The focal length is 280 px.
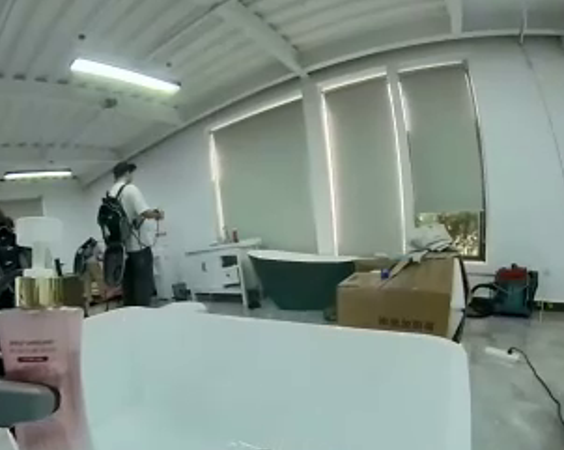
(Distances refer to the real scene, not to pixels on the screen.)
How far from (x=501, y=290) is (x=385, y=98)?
2190 millimetres

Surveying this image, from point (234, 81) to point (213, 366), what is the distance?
137.37 inches

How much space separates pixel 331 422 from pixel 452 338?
1.223 m

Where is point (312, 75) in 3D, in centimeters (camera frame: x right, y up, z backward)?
(35.9, 172.0, -328.5)

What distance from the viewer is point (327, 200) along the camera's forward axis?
3.251 meters

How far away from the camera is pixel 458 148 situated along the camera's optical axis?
8.962 ft

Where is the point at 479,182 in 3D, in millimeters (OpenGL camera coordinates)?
(1937, 525, -2646)

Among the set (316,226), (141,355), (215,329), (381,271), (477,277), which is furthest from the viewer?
(316,226)

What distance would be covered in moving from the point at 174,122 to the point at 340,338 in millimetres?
3974

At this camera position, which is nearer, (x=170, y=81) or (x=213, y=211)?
(x=170, y=81)

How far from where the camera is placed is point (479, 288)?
7.714 ft

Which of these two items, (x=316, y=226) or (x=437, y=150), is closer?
(x=437, y=150)

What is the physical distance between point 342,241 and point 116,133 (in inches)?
146.64

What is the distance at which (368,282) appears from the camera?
1.867 meters

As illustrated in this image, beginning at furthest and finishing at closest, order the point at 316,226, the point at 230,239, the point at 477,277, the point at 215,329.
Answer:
the point at 230,239
the point at 316,226
the point at 477,277
the point at 215,329

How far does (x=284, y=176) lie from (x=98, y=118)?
263.5cm

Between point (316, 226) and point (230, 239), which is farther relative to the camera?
point (230, 239)

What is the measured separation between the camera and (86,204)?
5.030m

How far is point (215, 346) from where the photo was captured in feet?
2.913

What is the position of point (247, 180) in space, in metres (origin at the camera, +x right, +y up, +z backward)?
(-0.445, 0.594, -3.812)

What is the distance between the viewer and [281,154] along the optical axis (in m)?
3.578

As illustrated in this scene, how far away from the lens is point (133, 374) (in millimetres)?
1077

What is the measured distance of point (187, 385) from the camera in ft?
3.088
